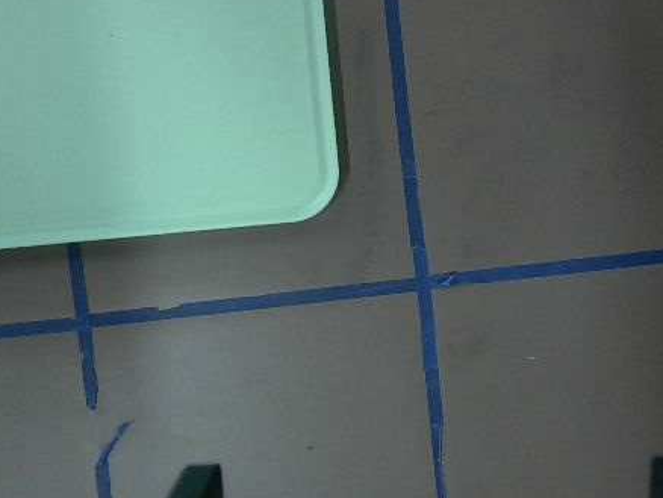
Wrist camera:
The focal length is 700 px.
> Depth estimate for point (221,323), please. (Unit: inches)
Maybe 20 in.
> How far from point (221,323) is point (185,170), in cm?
They're about 11 cm apart.
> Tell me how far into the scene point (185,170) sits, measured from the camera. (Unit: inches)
The camera is 20 in from point (185,170).
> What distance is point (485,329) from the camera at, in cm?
Roughly 50 cm.
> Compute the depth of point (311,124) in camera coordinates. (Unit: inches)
Its depth is about 20 in.
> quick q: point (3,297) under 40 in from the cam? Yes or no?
Yes.
